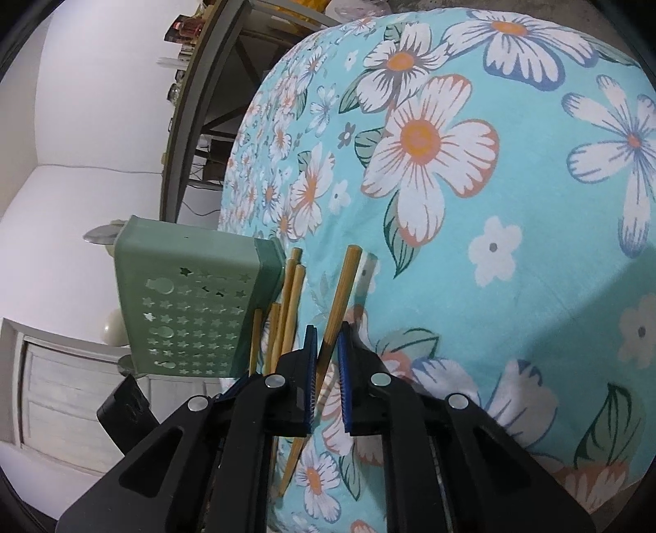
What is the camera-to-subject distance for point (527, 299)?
5.1cm

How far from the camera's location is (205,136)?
160.0 centimetres

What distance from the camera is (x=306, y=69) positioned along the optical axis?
0.211m

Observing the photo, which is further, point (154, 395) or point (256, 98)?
point (154, 395)

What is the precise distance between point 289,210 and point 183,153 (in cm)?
78.0

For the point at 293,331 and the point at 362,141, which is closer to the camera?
the point at 362,141

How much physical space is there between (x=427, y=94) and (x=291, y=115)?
18.1cm

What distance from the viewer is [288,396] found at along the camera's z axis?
0.251ft

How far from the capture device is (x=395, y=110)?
101mm

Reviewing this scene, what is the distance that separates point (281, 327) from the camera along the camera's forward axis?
180mm

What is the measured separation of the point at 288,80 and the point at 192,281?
0.281 m

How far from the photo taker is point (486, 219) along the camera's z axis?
6.4 cm

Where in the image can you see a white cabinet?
(62, 394)

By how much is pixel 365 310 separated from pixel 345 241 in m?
0.038

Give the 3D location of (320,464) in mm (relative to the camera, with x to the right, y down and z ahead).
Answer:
(-3, 119, 122)

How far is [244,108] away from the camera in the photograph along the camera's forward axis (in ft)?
4.594

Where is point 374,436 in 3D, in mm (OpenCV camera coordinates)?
(22, 74, 94)

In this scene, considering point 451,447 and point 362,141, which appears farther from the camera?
point 362,141
